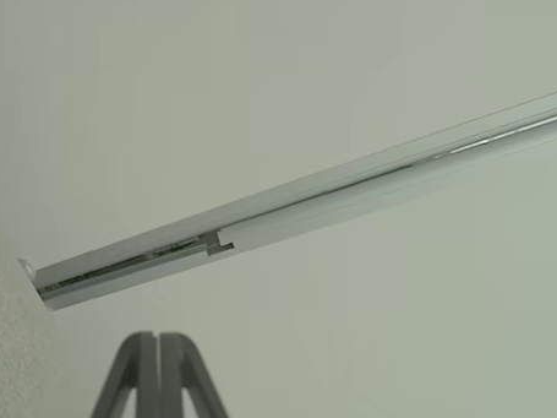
Which is nearest the camera out of point 223,332 and point 65,57?
point 65,57

Which is nearest the camera out of point 500,313 and point 176,121?
point 176,121

Work out how far point 377,142 is from the camera's viewpoint.
approximately 78.4 cm

Kindly provide the distance between point 75,346 and point 176,121.
approximately 34.8 cm

the depth at point 75,346?
approximately 80.7 cm

